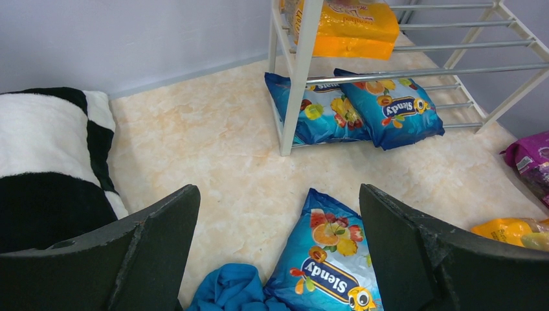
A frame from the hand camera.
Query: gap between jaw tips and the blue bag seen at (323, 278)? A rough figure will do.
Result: 292 millimetres.
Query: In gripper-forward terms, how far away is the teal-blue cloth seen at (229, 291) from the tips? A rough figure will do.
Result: 24 millimetres.
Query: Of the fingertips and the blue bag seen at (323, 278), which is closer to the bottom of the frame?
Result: The blue bag seen at (323, 278).
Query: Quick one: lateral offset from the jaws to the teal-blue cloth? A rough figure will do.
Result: Left by 69 millimetres.
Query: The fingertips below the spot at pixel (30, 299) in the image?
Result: No.
